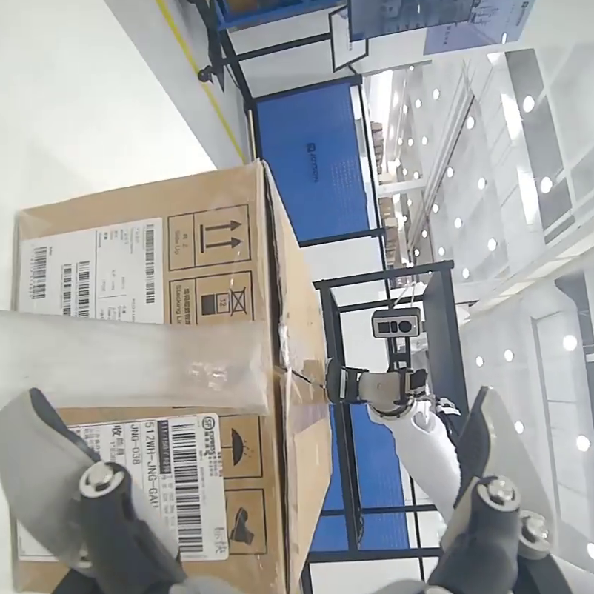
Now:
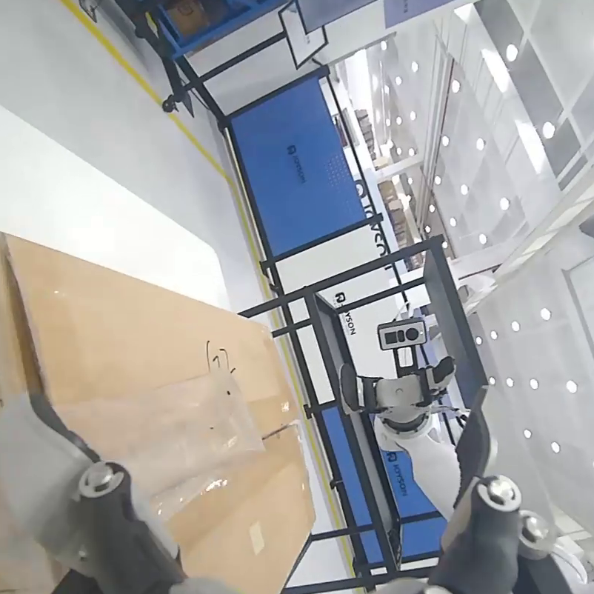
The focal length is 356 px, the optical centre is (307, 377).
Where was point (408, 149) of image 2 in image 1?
[413, 171]
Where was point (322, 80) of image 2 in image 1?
[353, 88]
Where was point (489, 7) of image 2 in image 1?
[517, 56]
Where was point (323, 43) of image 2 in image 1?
[363, 54]
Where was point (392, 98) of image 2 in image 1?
[409, 119]
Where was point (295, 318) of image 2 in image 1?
hidden
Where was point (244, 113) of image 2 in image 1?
[271, 100]
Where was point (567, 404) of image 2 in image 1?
hidden
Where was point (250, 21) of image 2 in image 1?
[298, 14]
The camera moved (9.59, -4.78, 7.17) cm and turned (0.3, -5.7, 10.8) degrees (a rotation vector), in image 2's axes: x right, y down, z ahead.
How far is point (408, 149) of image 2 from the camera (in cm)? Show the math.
Match in image 1: (413, 171)
Lens distortion: too large to triangulate
Depth by eye: about 502.7 cm
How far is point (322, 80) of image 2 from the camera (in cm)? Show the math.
Match in image 1: (353, 88)
Lens distortion: too large to triangulate
Depth by eye: about 310.5 cm
